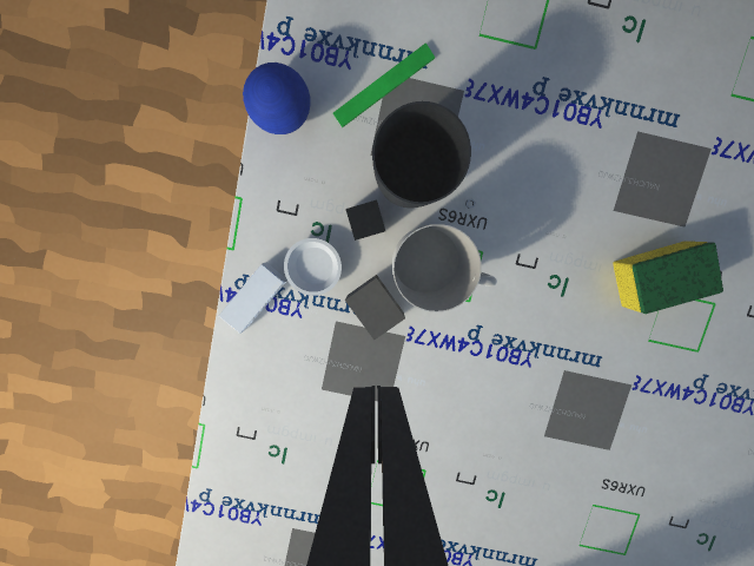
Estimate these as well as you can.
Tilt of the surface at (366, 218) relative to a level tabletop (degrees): 0
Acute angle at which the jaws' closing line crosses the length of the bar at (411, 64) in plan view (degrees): 35
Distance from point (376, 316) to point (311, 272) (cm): 9
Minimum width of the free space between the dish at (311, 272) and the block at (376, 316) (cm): 2
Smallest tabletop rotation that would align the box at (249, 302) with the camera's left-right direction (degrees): 49
